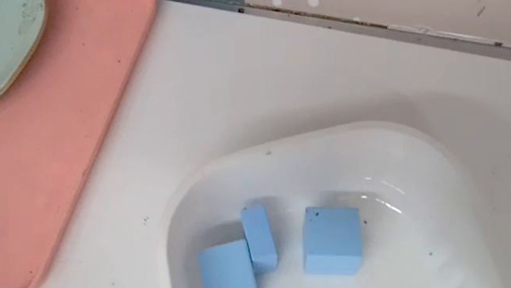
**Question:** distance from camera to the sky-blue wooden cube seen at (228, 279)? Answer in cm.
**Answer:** 29.9 centimetres

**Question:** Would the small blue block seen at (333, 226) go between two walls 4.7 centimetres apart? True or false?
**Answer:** True

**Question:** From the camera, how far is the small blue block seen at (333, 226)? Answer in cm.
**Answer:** 30.3 centimetres

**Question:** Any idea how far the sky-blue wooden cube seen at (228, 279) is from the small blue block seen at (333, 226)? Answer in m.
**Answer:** 0.066 metres

